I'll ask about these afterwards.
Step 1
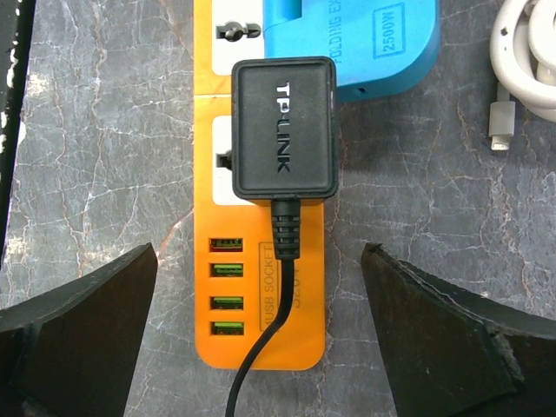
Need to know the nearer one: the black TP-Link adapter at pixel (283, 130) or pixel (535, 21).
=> The black TP-Link adapter at pixel (283, 130).
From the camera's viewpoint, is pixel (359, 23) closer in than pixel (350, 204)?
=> Yes
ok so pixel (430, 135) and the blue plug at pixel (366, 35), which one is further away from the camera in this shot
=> That would be pixel (430, 135).
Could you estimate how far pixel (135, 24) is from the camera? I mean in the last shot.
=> Roughly 176 mm from the viewpoint.
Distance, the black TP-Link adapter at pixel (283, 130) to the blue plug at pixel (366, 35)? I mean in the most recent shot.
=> They're about 44 mm apart.
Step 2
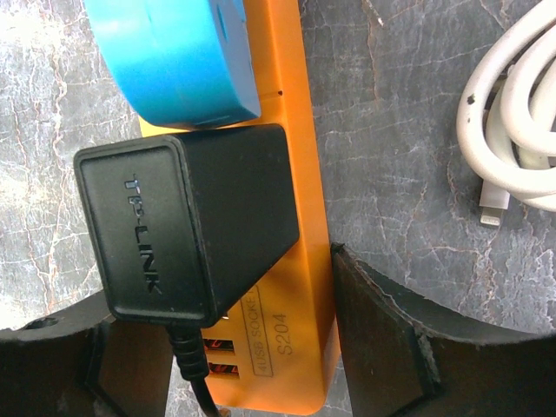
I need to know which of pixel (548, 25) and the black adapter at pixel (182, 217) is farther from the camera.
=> Farther: pixel (548, 25)
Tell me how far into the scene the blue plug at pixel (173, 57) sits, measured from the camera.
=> Roughly 53 mm from the viewpoint.
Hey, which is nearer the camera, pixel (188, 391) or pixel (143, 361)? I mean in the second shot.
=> Going with pixel (143, 361).
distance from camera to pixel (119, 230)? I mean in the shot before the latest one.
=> Approximately 174 mm.
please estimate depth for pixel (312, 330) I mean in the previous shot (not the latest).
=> The camera is 137 mm from pixel (312, 330).
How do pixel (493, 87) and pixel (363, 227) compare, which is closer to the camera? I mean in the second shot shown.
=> Pixel (493, 87) is closest.
